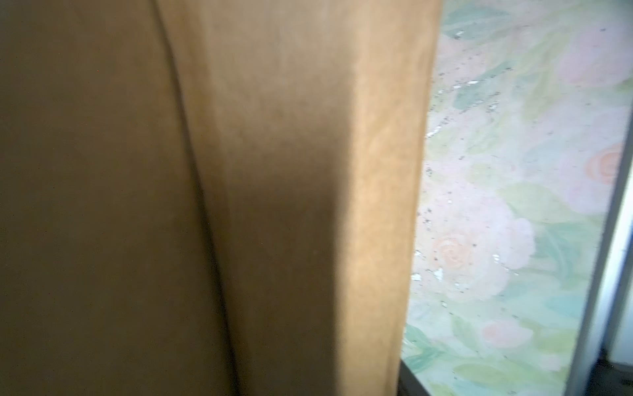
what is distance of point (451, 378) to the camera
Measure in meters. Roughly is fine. 0.28m.
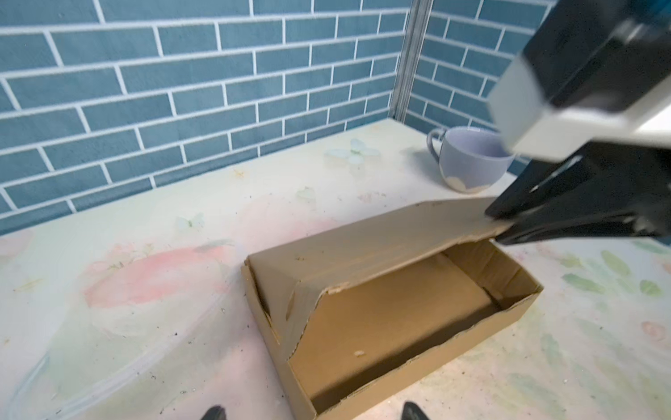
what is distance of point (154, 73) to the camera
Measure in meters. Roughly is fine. 0.46m.
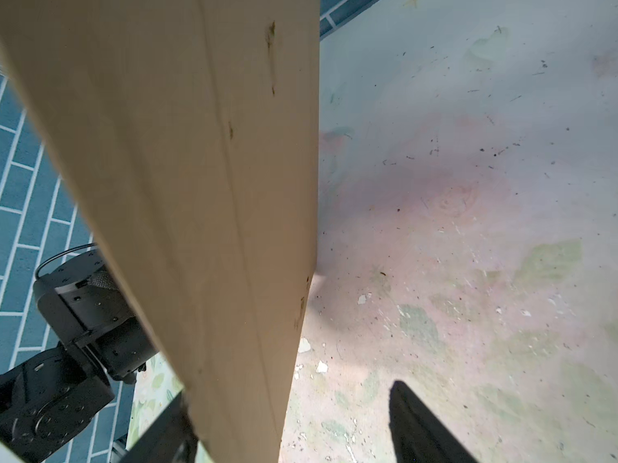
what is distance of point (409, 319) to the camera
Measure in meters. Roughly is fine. 0.30m.
